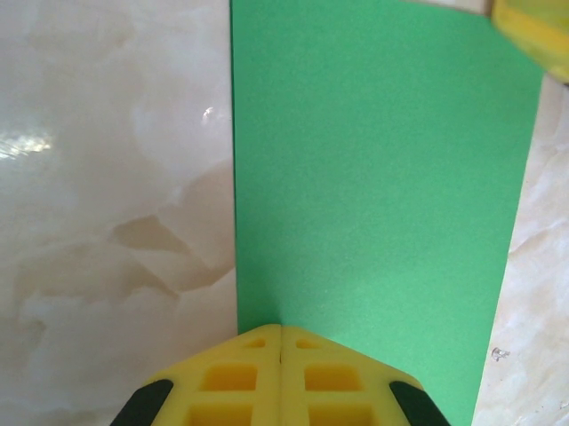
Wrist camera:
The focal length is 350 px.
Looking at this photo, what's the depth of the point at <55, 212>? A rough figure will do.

approximately 67 millimetres

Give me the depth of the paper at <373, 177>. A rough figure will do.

approximately 92 millimetres

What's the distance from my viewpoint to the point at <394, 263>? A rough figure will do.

approximately 104 millimetres

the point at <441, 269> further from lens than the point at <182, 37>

yes

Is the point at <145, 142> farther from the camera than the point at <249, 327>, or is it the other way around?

the point at <249, 327>

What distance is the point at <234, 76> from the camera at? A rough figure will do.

approximately 72 millimetres

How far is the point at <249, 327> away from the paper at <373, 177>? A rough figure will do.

approximately 51 millimetres

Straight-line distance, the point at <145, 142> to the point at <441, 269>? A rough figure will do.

approximately 96 millimetres

